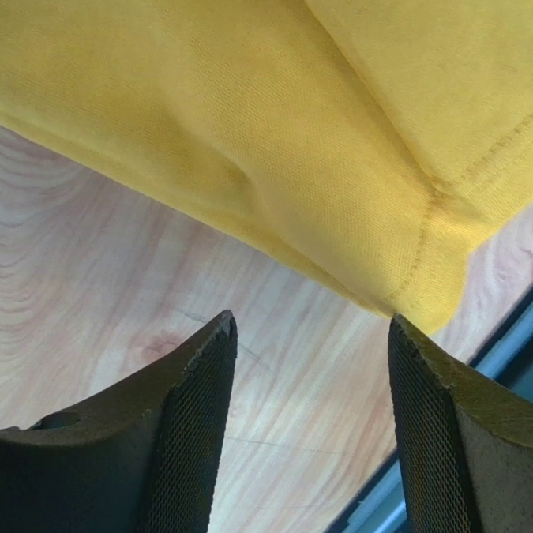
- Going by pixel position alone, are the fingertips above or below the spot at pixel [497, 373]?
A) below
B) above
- B) above
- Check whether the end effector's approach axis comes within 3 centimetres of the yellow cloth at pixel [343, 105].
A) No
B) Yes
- A) No
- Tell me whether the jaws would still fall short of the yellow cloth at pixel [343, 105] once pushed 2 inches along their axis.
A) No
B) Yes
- A) No
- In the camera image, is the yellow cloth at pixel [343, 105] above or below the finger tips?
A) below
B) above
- B) above
